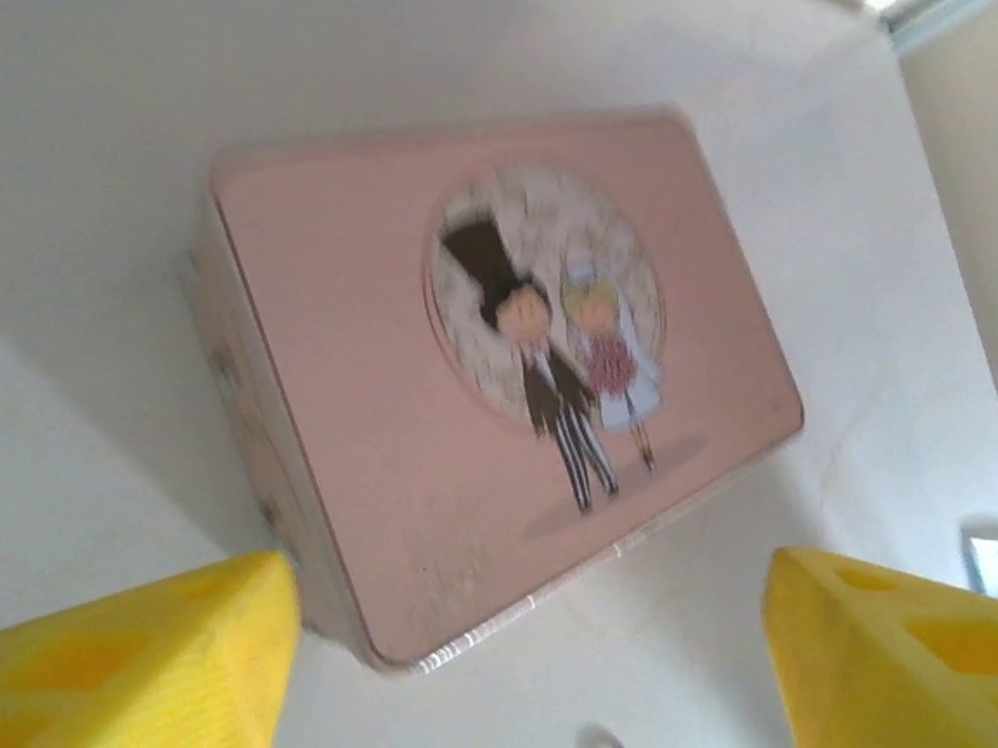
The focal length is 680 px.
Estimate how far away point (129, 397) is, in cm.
26.3
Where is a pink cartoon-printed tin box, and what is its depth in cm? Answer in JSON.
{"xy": [491, 341], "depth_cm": 25.7}
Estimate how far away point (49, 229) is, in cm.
26.3
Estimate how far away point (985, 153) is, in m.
0.702
